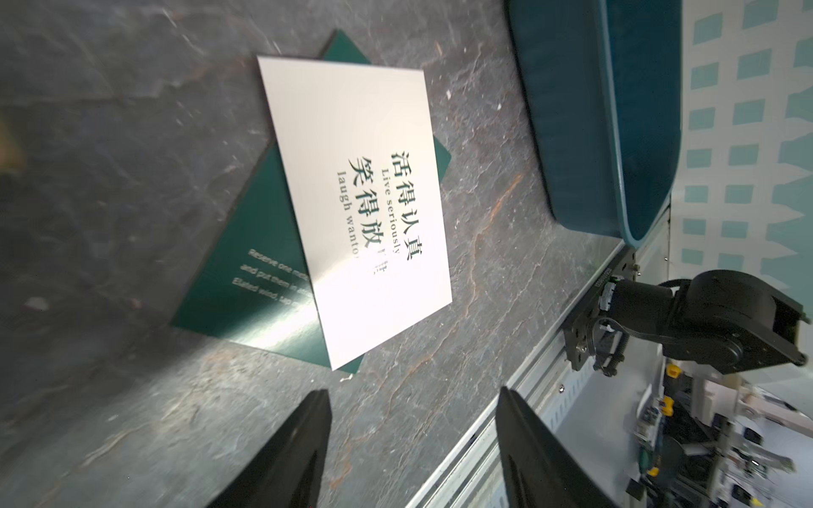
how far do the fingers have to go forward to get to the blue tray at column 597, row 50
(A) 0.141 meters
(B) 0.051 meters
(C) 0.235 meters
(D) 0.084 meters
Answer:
A
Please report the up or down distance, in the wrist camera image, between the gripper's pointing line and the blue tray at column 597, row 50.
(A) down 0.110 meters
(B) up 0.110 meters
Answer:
B
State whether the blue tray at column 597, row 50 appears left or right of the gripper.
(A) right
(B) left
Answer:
A
